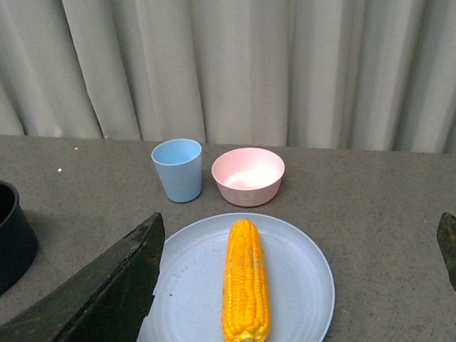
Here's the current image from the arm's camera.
[INFO] forward fingertip travel left to the corn at (245, 294): 14 cm.
[INFO] the corn at (245, 294) lateral position vs fingertips: Left: 3 cm.
[INFO] Wrist-cam up/down from the gripper axis toward the corn at (245, 294): Down.
